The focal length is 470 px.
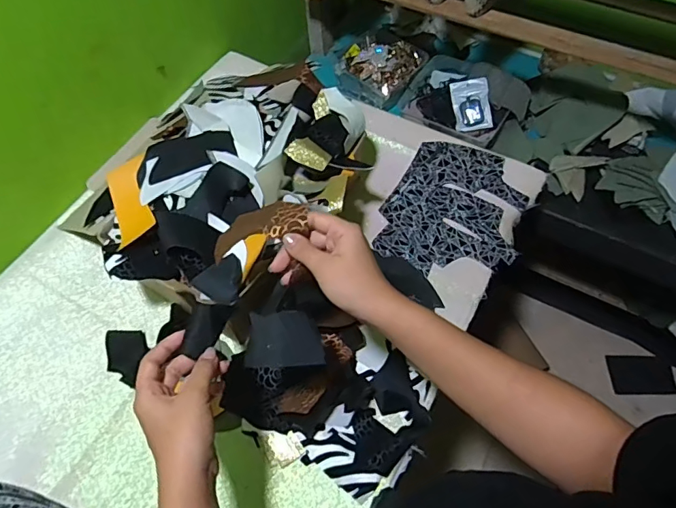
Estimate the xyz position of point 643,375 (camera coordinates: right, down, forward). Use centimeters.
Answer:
(83.9, 32.9, 129.7)

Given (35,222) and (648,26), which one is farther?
(648,26)

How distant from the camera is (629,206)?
0.819 m

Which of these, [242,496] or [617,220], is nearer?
[242,496]

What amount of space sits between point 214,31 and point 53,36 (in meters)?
0.308

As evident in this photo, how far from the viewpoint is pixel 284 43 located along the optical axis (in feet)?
3.352

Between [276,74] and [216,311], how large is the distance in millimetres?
399

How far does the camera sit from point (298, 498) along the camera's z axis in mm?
537

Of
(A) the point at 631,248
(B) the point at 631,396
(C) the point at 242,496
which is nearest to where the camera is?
(C) the point at 242,496

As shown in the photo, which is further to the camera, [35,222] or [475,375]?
[35,222]

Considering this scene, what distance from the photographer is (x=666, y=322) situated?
1.101 m

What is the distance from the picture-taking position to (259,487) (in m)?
0.543

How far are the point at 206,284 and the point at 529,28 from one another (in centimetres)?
63.2

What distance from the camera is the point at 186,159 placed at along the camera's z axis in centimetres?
59.2

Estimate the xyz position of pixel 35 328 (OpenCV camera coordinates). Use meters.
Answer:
(-0.398, 0.096, 0.640)

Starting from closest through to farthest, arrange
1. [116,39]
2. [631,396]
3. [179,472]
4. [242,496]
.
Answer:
[179,472] < [242,496] < [116,39] < [631,396]

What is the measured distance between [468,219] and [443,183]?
70 mm

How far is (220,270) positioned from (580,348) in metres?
1.183

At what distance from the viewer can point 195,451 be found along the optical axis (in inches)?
14.57

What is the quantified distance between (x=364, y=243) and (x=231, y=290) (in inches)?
7.63

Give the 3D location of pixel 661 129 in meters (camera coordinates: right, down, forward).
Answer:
(0.645, -0.250, 0.910)

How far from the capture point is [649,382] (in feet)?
4.223

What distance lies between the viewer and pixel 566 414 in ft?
1.157
